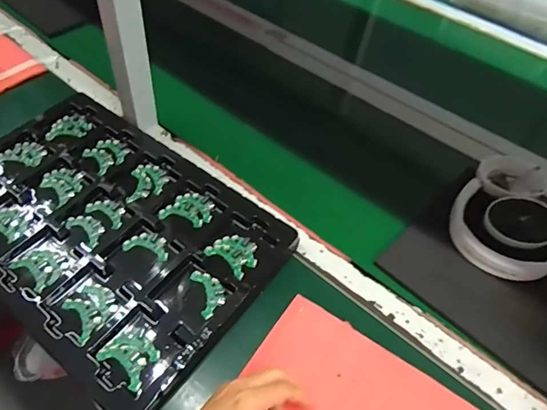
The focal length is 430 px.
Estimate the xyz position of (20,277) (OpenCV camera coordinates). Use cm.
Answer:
(-31.5, 9.0, 50.1)

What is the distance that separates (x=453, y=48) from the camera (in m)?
1.106

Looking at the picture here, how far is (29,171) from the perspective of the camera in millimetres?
593

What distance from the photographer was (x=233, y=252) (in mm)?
551

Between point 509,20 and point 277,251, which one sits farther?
point 509,20

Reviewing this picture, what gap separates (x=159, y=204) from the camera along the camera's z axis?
58.5cm

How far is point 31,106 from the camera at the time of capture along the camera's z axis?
74.5cm

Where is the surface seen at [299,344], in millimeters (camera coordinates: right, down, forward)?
(29, 164, 499)

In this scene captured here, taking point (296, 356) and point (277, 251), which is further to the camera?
point (277, 251)

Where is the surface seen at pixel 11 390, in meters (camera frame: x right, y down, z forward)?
(-0.794, 0.562, 1.202)

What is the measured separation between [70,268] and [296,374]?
29.9cm

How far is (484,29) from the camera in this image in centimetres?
100.0

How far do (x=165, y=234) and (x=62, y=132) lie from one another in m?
0.270

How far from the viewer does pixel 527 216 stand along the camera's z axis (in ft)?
2.029

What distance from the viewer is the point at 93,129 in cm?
66.4

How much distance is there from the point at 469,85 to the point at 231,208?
944 millimetres

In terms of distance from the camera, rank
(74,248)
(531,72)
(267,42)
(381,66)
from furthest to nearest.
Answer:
(381,66), (531,72), (267,42), (74,248)

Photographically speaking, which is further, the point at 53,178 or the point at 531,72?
the point at 531,72

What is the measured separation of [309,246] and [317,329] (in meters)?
0.119

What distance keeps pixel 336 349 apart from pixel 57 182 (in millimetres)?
442

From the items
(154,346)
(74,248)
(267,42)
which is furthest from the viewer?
(267,42)

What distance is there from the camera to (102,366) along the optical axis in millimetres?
442

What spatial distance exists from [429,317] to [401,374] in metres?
0.093
